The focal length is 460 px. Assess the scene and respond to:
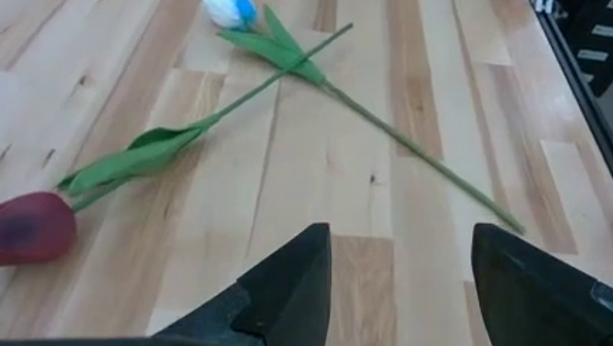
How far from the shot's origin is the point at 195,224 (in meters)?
0.294

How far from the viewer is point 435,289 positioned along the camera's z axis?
0.273 metres

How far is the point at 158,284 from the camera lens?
26.7 cm

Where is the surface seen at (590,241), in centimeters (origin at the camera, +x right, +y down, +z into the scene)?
(20.0, 4.8, 30.2)

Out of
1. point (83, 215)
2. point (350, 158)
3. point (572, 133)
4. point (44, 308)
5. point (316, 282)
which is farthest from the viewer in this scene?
point (572, 133)

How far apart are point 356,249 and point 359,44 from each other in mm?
226

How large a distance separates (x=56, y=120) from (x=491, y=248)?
0.334 metres

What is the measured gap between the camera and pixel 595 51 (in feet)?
2.150

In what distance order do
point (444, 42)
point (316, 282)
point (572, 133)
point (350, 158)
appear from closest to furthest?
point (316, 282) → point (350, 158) → point (572, 133) → point (444, 42)

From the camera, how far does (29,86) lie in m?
0.363

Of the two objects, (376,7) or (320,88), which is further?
(376,7)

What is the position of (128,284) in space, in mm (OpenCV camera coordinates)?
(-97, 61, 266)

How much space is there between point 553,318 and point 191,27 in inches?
16.47

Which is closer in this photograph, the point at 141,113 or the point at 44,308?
the point at 44,308

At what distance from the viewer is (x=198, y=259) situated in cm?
27.8

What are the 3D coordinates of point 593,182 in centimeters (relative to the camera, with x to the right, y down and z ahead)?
(22.7, 0.8, 33.8)

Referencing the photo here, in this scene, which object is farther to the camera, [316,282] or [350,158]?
[350,158]

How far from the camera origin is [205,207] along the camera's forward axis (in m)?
0.303

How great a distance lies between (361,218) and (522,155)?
15.2 centimetres

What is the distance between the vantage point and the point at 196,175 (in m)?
0.319

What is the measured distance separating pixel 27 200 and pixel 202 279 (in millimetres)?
98

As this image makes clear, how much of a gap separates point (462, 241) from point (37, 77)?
0.335 meters

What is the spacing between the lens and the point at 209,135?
34.3 cm
